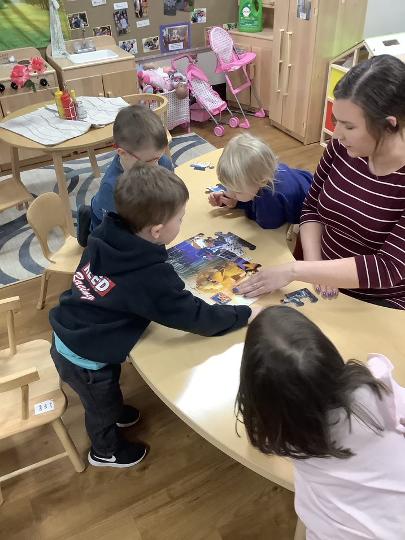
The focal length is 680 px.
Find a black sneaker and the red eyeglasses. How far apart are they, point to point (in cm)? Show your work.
Black sneaker: pixel (120, 456), depth ~ 205.4 cm
Red eyeglasses: pixel (138, 157), depth ~ 220.6 cm
Offset in the image plane ~ 93.2 cm
Depth offset = 220.6 - 205.4 = 15.2 cm
Straight-line distance = sqrt(offset in the image plane**2 + depth offset**2) = sqrt(93.2**2 + 15.2**2) = 94.4 cm
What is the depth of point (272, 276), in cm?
177.5
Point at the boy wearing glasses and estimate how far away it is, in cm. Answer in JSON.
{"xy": [130, 150], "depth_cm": 220.6}
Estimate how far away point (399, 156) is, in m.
1.75
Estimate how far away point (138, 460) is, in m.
2.07
